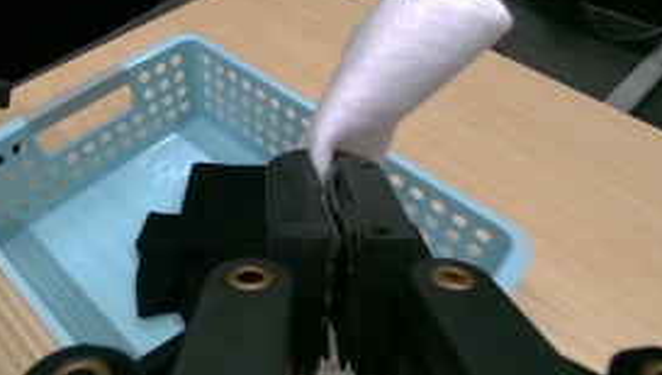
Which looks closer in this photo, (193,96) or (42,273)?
(42,273)

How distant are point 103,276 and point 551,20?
5.956ft

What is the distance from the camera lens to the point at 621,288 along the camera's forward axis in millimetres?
388

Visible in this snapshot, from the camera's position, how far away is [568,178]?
0.449 m

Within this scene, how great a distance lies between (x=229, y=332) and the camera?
0.060 m

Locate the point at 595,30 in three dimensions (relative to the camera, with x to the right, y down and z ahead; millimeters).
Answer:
(853, -514, 1795)

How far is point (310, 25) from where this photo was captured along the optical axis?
0.567 m

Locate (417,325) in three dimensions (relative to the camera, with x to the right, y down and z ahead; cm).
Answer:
(1.1, 1.8, 7.1)

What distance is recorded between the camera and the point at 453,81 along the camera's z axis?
0.522 m

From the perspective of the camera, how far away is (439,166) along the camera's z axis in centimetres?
44.7

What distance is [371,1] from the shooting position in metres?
0.607

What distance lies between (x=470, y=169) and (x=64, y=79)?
382 mm

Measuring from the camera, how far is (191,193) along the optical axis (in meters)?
0.376

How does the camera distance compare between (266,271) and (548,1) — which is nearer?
(266,271)

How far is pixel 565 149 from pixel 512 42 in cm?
136.7

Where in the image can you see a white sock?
(407, 52)

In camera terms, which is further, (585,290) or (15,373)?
(585,290)
